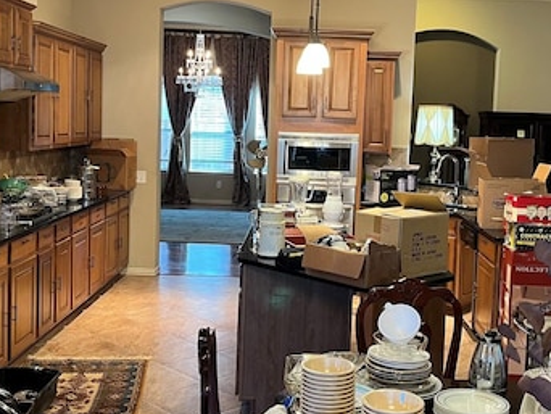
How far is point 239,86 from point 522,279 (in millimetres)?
9132

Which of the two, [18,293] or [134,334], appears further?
[134,334]

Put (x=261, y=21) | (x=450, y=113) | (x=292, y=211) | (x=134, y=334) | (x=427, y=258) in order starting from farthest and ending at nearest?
(x=261, y=21) → (x=450, y=113) → (x=134, y=334) → (x=292, y=211) → (x=427, y=258)

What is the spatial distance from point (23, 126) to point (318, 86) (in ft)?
8.51

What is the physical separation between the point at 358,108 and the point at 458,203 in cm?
128

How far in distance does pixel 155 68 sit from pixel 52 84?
2.09 meters

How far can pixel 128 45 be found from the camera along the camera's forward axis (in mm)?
7205

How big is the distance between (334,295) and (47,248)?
7.75 feet

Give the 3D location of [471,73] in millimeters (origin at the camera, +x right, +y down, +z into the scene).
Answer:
(2586, -1767, 9591)

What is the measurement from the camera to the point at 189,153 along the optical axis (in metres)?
13.4

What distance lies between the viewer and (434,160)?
25.4ft

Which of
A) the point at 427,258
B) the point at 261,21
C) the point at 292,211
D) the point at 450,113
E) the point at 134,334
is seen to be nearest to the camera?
the point at 427,258

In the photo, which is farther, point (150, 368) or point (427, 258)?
point (150, 368)

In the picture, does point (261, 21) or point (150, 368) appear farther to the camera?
point (261, 21)

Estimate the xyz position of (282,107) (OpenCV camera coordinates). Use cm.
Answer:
(7, -92, 671)

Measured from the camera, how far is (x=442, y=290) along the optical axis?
9.11 feet

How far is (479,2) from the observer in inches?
334

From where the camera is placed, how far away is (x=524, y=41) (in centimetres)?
848

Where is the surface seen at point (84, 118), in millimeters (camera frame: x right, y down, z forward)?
(-1757, -819, 6798)

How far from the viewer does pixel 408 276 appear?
377cm

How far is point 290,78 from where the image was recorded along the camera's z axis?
6680 millimetres

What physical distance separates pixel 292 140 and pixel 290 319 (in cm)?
301

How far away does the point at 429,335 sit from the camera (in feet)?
8.97
